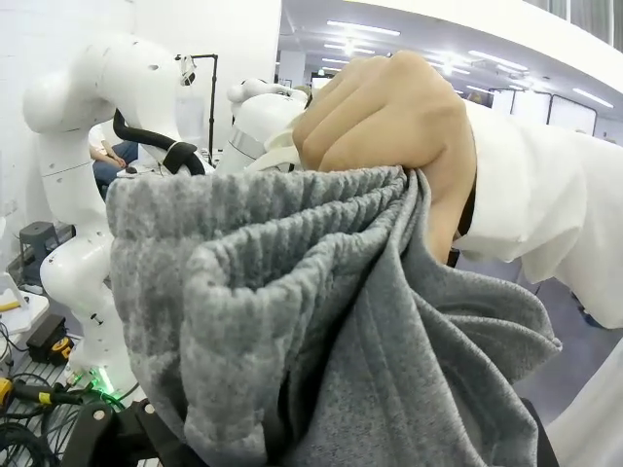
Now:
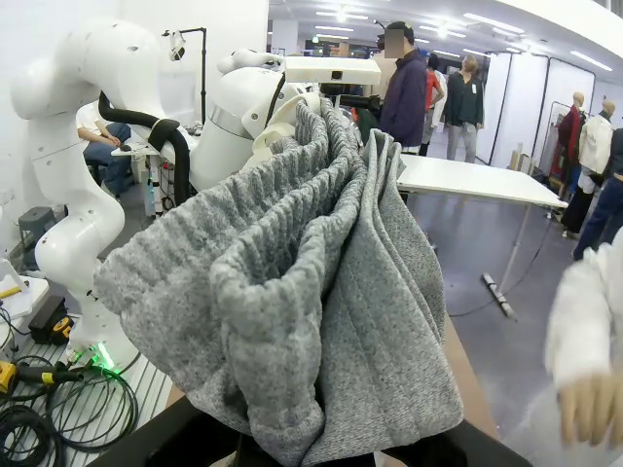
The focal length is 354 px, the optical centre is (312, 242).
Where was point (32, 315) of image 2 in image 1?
[31, 332]
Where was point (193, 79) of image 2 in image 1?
[201, 106]
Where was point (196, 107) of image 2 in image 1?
[203, 134]
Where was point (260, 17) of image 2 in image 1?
[270, 46]
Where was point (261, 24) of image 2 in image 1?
[270, 54]
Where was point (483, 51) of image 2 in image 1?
[486, 88]
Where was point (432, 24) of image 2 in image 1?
[438, 60]
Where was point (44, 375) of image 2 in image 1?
[41, 394]
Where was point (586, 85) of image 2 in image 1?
[587, 122]
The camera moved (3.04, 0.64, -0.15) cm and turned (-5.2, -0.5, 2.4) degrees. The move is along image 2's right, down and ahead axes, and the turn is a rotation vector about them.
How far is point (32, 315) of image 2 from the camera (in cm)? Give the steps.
Match in image 1: (31, 332)
Lens distortion: too large to triangulate
Depth ≈ 77.5 cm
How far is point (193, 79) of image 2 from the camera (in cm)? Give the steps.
Match in image 1: (201, 106)
Lens distortion: too large to triangulate
Depth ≈ 219.6 cm
